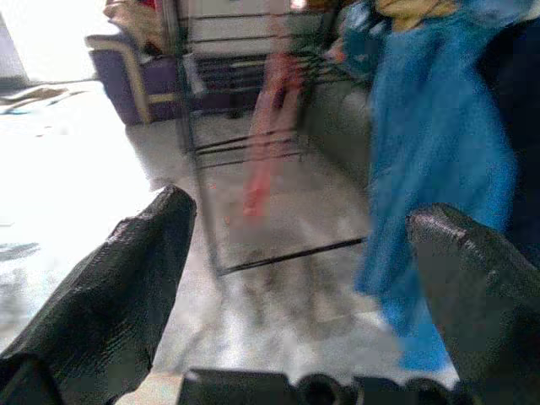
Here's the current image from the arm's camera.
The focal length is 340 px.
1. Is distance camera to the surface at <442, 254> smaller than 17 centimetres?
Yes.
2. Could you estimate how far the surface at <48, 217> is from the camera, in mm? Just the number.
1236
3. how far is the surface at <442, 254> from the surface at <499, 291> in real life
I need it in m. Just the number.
0.019
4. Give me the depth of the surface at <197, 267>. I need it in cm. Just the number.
104.2
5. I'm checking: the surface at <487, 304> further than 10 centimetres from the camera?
No.
